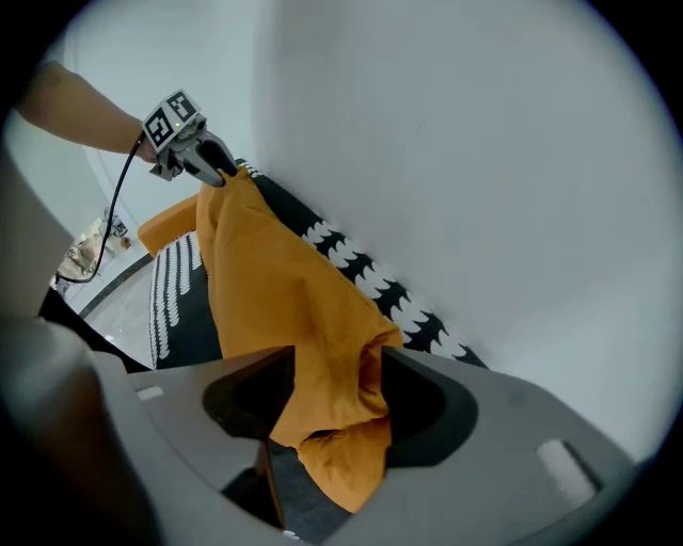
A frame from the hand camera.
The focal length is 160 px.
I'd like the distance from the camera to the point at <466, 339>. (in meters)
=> 0.153 meters.
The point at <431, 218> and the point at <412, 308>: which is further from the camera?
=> The point at <412, 308>.
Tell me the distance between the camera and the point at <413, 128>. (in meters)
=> 0.109 meters.
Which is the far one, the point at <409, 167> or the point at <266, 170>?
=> The point at <266, 170>.
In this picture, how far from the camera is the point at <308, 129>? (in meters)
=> 0.207 meters.
